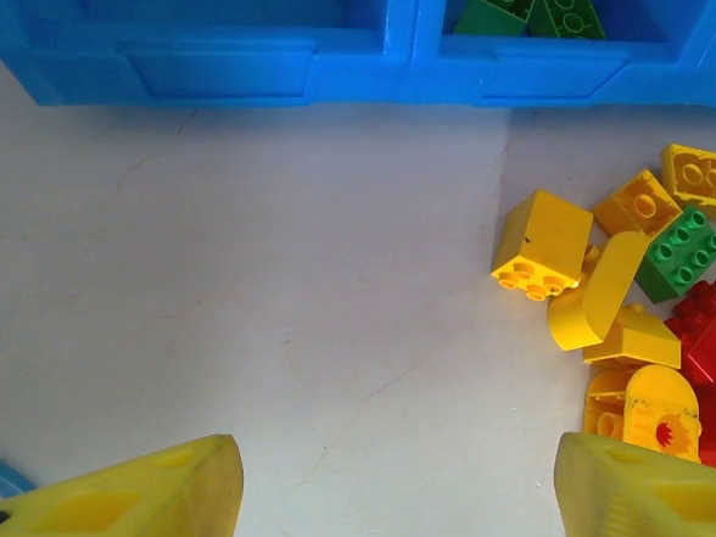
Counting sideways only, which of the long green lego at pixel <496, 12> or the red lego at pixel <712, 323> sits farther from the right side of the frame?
the long green lego
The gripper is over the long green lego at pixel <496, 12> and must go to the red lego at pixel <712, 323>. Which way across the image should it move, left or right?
right
